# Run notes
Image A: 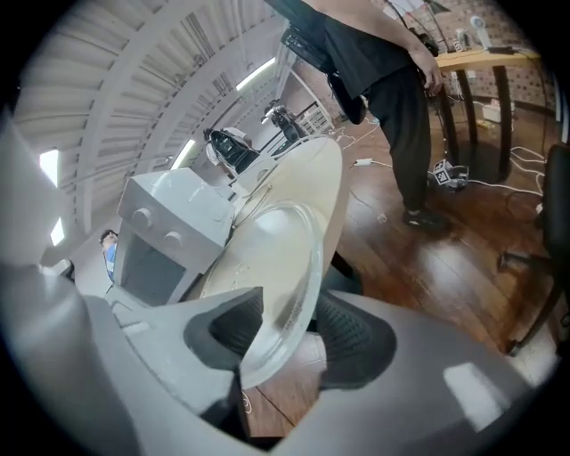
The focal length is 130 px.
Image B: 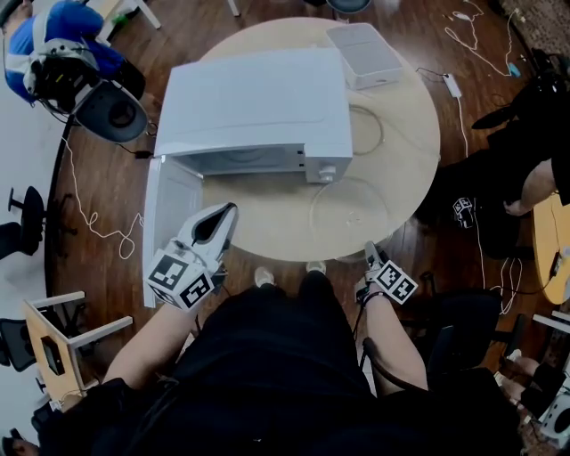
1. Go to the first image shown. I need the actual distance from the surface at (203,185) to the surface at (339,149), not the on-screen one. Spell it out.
thirty-seven centimetres
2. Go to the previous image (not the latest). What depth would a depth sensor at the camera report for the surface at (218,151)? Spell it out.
one hundred two centimetres
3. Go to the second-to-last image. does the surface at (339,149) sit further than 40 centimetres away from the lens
no
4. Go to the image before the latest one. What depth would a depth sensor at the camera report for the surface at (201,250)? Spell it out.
twenty-three centimetres
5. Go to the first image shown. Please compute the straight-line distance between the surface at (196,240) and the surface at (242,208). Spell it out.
twenty-three centimetres
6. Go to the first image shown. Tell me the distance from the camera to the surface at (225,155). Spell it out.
one hundred three centimetres
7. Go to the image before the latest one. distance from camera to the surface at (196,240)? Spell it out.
twenty-one centimetres
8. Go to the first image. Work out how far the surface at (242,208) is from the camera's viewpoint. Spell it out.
forty-two centimetres
